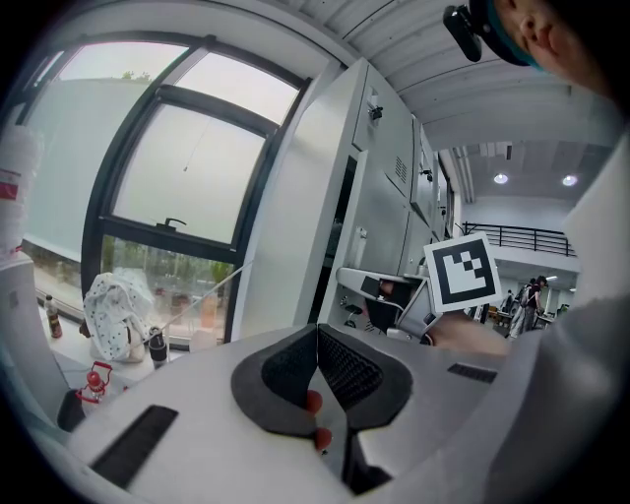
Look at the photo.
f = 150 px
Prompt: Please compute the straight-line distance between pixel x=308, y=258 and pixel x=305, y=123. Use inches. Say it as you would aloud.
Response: twenty-three inches

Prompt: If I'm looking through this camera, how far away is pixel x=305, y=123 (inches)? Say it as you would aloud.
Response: nineteen inches

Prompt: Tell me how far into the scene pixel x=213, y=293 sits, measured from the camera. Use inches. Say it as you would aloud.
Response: thirty inches

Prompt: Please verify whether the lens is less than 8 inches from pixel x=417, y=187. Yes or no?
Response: no

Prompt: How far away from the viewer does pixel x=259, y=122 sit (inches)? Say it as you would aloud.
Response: twenty-nine inches

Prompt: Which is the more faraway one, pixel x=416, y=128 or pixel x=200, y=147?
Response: pixel x=200, y=147

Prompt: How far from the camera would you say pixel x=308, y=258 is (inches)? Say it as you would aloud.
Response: ten inches

